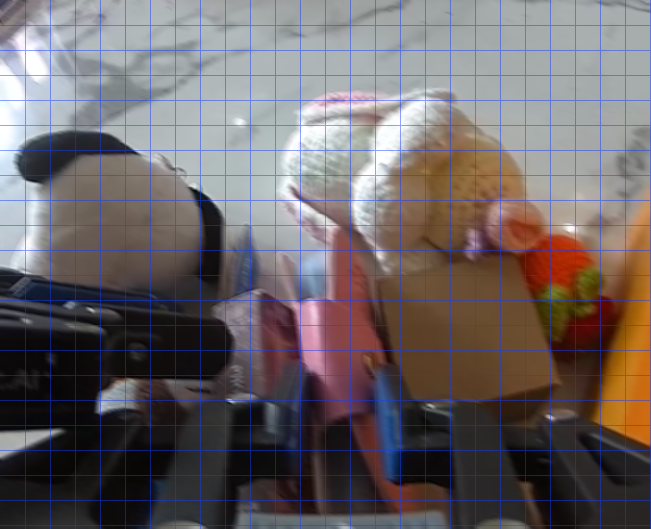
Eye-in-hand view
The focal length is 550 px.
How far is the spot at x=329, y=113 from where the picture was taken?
Roughly 229 mm from the viewpoint.
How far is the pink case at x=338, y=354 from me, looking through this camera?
Close to 124 mm.
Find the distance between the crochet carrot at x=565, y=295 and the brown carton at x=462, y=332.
45 mm or so.
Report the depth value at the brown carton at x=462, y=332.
It's roughly 172 mm from the lens.
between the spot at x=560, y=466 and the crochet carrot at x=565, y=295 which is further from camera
The crochet carrot at x=565, y=295.
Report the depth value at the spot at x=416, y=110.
The depth is 190 mm.
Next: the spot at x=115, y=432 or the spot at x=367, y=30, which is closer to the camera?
The spot at x=115, y=432 sits closer.
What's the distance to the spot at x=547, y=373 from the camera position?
Roughly 160 mm.
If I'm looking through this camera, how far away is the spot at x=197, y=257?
It's about 231 mm away.
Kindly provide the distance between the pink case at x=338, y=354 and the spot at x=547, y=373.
I'd say 77 mm.
